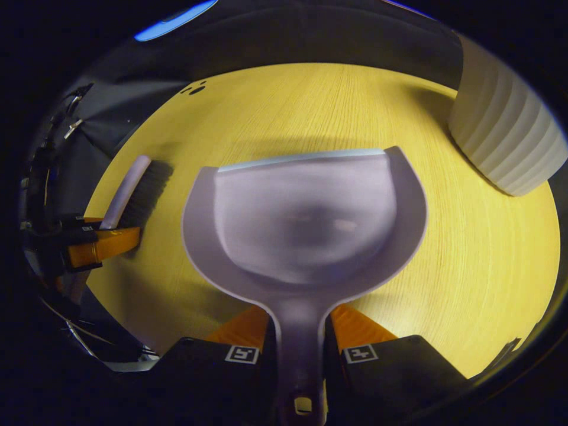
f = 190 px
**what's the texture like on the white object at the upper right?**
it has wavy, slanted ridges running along its surface.

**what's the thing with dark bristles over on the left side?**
a small hand brush

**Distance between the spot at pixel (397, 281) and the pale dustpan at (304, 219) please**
about 10.2 cm

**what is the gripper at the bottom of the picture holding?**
a pale dustpan, by its handle

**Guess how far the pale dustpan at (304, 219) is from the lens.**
about 15.9 cm

